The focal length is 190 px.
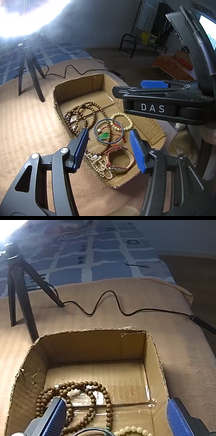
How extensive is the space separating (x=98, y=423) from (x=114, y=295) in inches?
11.90

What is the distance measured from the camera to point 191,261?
4.682 feet

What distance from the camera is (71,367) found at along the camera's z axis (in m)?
0.284

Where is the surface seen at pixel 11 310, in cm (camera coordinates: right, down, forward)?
(-21.4, -4.5, 37.1)

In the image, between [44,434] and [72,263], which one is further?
[72,263]

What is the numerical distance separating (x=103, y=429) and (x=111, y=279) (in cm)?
39.9

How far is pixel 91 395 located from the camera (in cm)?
23.8

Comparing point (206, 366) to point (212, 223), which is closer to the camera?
point (206, 366)

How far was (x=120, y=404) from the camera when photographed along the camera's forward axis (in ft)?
0.758

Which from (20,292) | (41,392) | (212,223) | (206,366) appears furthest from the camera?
(212,223)

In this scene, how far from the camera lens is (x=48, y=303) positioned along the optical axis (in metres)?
0.444

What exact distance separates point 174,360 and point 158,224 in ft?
4.811

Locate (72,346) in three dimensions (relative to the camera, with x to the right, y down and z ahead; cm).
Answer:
(-5.3, 2.6, 27.2)

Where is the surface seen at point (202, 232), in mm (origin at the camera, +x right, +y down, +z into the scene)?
(820, -894, 1350)

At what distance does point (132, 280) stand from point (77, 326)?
0.730ft

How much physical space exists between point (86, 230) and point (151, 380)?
0.976 metres

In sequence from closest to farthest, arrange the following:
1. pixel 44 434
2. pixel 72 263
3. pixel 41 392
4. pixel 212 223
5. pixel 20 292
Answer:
pixel 44 434
pixel 41 392
pixel 20 292
pixel 72 263
pixel 212 223

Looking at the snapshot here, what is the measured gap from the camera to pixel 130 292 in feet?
1.469

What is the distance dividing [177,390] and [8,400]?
0.269 metres

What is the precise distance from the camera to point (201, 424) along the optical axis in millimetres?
77

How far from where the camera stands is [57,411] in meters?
0.098

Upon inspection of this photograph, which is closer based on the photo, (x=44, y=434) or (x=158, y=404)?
(x=44, y=434)

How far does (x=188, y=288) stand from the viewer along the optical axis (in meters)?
1.091
